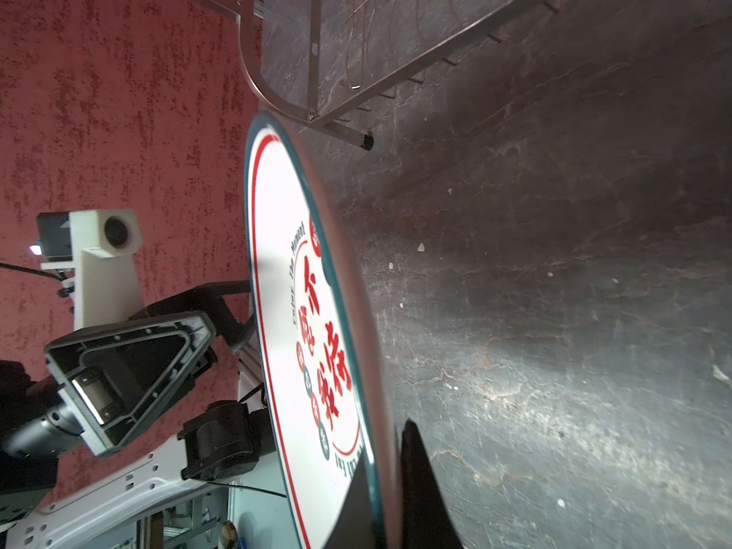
The camera depth at pixel (728, 470) is 145 mm.
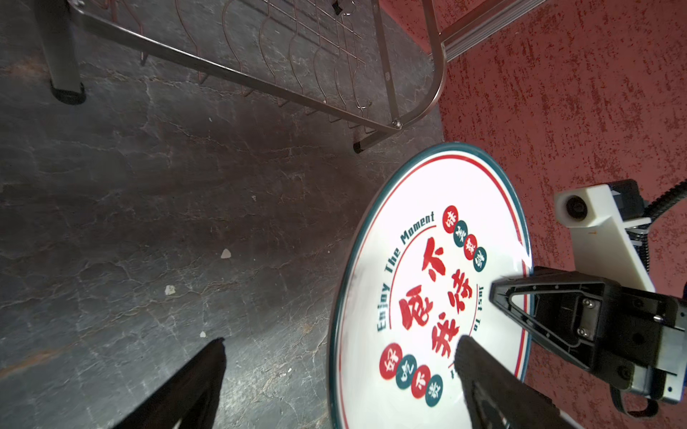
The camera depth at pixel (506, 157) is 638 mm.
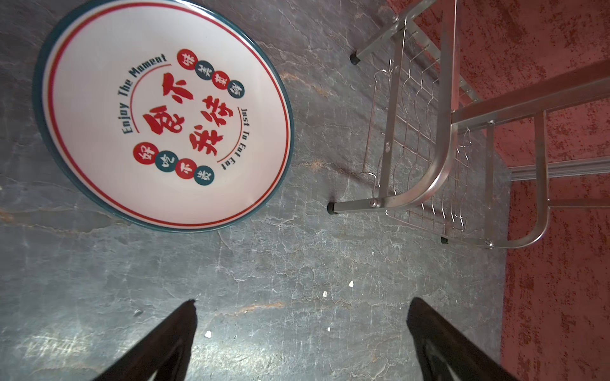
The camera depth at pixel (370, 95) is 362 mm.
